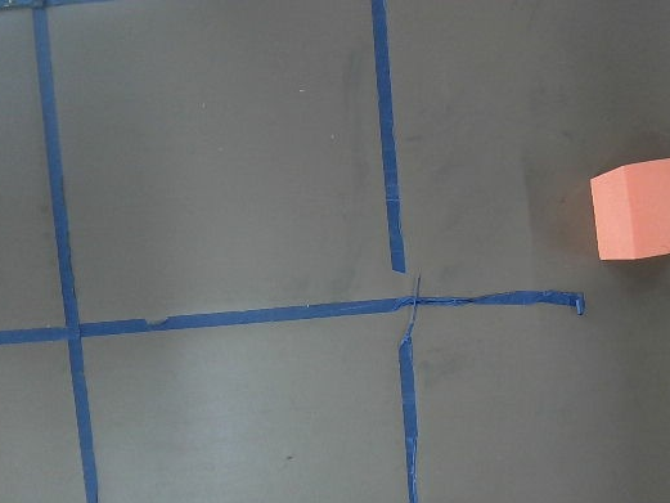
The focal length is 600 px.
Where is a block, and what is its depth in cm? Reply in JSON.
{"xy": [656, 206], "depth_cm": 37.9}
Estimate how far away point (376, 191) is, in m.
0.43
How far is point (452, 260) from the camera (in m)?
0.44
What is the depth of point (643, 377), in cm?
44.8
